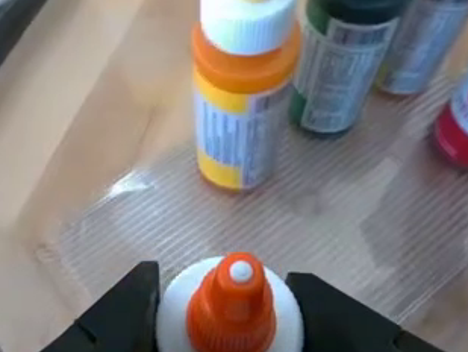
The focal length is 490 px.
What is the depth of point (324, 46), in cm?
18.0
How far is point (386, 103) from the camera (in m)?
0.230
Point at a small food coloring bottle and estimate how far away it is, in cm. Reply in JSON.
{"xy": [247, 38], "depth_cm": 14.1}
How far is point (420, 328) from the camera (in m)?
0.186
